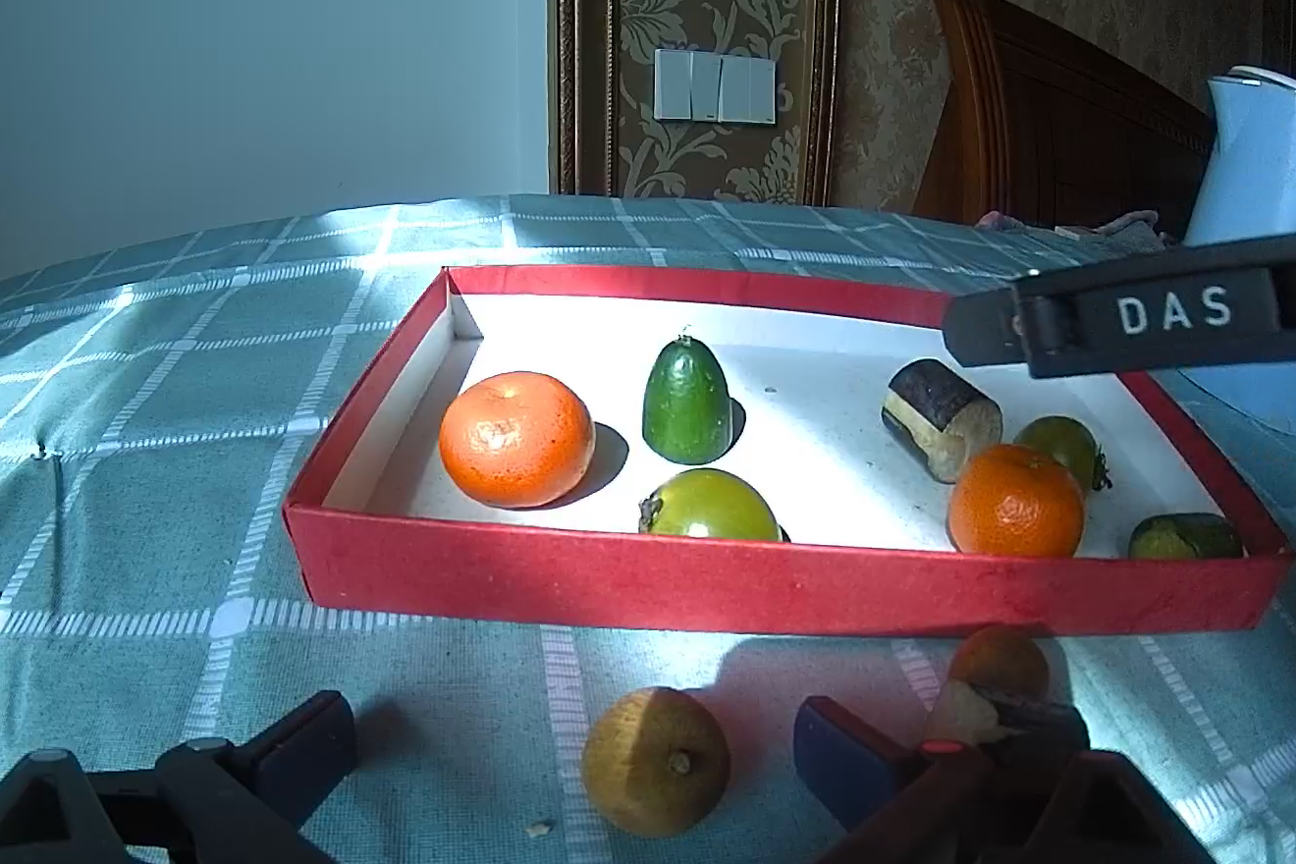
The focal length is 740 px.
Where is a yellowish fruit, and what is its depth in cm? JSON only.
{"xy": [653, 759], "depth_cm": 12.9}
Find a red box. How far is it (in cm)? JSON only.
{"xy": [790, 585], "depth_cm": 16.5}
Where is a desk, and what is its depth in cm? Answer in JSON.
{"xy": [105, 497], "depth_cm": 23.1}
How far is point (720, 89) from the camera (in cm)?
76.6
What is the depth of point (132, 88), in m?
0.587
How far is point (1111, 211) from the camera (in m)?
1.062
